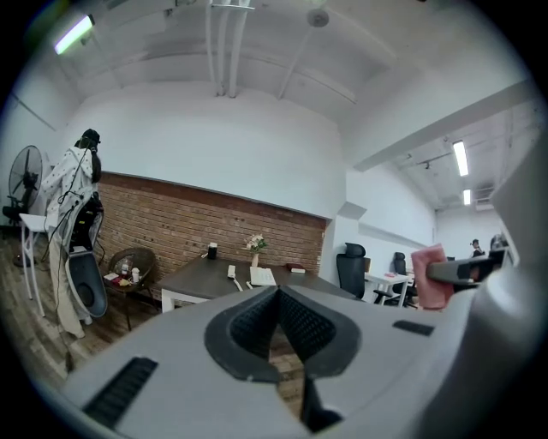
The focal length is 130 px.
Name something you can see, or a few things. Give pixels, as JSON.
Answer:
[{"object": "cloth", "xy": [423, 291]}]

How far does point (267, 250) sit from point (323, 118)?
2.205 metres

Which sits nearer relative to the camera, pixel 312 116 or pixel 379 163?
pixel 379 163

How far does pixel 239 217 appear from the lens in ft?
4.525

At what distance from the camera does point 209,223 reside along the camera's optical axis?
1282 millimetres

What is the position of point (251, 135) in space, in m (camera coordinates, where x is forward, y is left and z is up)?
(1.347, 0.285, 0.990)

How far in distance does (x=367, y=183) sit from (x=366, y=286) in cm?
171.8

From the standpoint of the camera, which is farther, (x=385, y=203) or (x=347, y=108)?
(x=385, y=203)

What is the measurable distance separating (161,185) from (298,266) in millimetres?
1806

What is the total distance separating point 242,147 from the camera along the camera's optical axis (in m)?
1.309

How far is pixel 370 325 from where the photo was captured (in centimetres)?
4.1

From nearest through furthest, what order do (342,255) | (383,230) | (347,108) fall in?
1. (342,255)
2. (347,108)
3. (383,230)

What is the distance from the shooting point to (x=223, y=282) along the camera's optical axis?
0.706 m

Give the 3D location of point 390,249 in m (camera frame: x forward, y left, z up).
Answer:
(2.050, -2.290, -0.600)

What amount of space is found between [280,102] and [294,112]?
26.4cm

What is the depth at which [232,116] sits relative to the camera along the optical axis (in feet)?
4.258

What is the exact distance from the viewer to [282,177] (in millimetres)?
1411

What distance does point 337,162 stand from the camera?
168.8 centimetres
